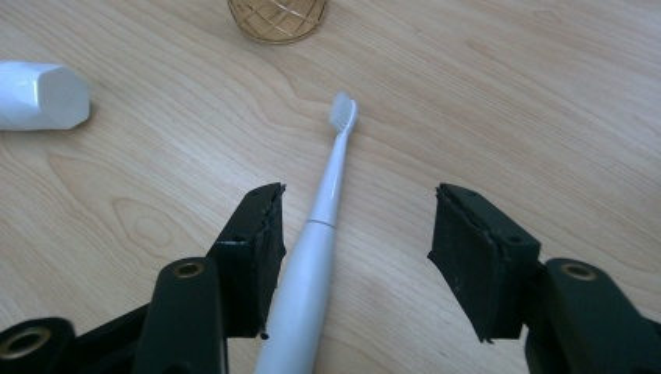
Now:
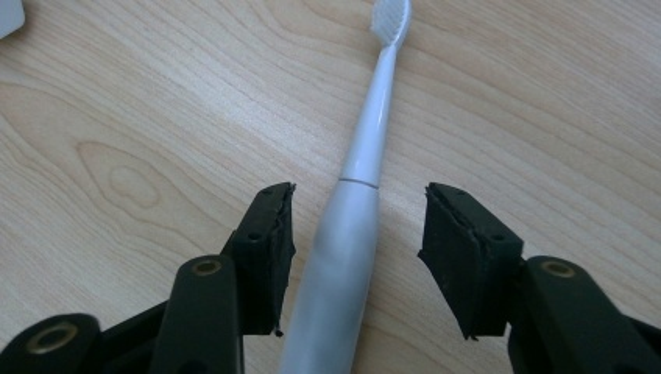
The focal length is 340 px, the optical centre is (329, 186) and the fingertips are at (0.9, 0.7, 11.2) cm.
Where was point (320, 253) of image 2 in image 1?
[289, 274]
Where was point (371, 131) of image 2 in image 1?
[330, 187]
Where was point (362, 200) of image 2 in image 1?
[323, 236]
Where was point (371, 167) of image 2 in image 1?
[330, 212]
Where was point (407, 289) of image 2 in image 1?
[360, 308]
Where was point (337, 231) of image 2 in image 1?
[303, 260]
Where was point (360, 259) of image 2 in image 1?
[320, 282]
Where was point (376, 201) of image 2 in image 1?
[334, 238]
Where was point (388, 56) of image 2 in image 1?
[342, 139]
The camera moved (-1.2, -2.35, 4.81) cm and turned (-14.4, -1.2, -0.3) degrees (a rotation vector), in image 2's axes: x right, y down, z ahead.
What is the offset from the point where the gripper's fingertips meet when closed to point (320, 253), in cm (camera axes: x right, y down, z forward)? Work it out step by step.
Match in image 1: (289, 274)
Lens distortion: small
With the camera's turn undone = (289, 274) rotated by (14.4, 1.2, 0.3) degrees = (297, 186)
Shift in y = 186 - 253 = -67 px
Pixels from centre = 186 - 186 = 0 px
Depth = (focal length × move down - pixels from centre × move ahead) / shift = (340 × (-2.35) - 0 × 4.81) / (-67) = (-799 - 0) / (-67) = -799 / (-67) = 11.9 cm
Right of the camera = (x - centre x) × depth / focal length = (320 - 329) × 11.9 / 340 = -0.3 cm
Down from the camera = (y - centre y) × depth / focal length = (253 - 186) × 11.9 / 340 = 2.3 cm
From the fingertips = (right, down, depth) - fingertips = (-0.3, 2.3, 11.9) - (0.9, 0.7, 11.2) = (-1.2, 1.6, 0.7) cm
Would the fingertips close on that exact spot? no
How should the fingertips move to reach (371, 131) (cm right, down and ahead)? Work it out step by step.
Match in image 1: (330, 187)
Lens distortion: small
With the camera's turn undone = (330, 187) rotated by (14.4, 1.2, 0.3) degrees = (338, 100)
Shift in x = 338 - 371 = -33 px
Pixels from centre = 338 - 329 = 9 px
Depth = (focal length × move right - pixels from centre × move ahead) / shift = (340 × (-1.2) - 9 × 4.81) / (-33) = (-408 - 43.29) / (-33) = -451.29 / (-33) = 13.7 cm
Right of the camera = (x - centre x) × depth / focal length = (371 - 329) × 13.7 / 340 = 1.7 cm
Down from the camera = (y - centre y) × depth / focal length = (131 - 186) × 13.7 / 340 = -2.2 cm
From the fingertips = (right, down, depth) - fingertips = (1.7, -2.2, 13.7) - (0.9, 0.7, 11.2) = (0.8, -2.9, 2.5) cm
Would the fingertips close on that exact spot? no
